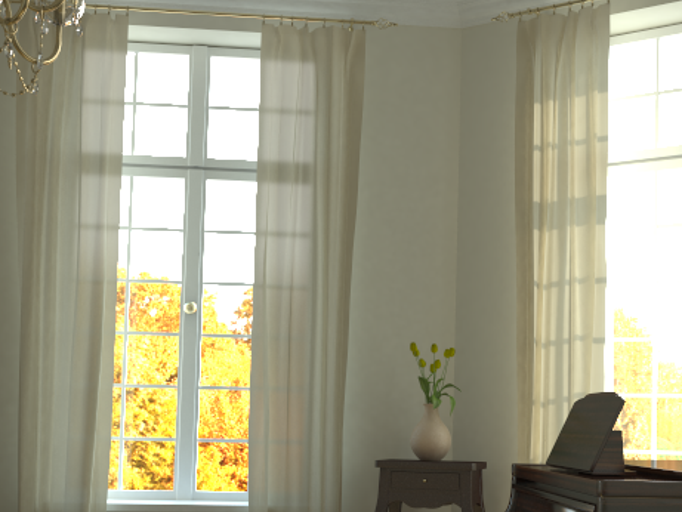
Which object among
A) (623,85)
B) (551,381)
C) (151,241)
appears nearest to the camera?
(551,381)

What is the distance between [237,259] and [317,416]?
1.10 m

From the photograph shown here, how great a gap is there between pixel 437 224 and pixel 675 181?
1311mm

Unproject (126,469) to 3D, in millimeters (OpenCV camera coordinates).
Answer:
(-1169, 1172, 7235)

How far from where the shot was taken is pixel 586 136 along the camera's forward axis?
6.46 meters

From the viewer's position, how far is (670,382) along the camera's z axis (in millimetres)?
6529

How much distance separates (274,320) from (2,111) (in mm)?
1807

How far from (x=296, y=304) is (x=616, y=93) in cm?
203

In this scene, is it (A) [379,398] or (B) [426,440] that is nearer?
(B) [426,440]

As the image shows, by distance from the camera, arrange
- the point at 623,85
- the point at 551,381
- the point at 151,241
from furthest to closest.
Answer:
1. the point at 151,241
2. the point at 623,85
3. the point at 551,381

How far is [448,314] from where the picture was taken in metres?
7.11

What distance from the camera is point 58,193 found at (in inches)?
274

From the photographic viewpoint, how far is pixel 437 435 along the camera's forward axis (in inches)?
260

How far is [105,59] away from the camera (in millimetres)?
6981

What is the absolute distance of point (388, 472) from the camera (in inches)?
260

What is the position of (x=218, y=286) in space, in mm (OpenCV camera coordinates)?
(-678, 172, 7381)

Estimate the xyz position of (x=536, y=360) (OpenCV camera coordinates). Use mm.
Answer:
(976, 520, 6488)

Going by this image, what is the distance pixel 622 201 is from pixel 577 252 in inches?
23.4

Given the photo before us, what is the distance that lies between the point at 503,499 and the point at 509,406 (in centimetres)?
49

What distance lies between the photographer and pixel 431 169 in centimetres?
720

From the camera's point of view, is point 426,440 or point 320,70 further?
point 320,70

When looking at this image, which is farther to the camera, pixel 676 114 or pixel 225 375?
pixel 225 375

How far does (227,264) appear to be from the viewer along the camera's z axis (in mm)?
7399
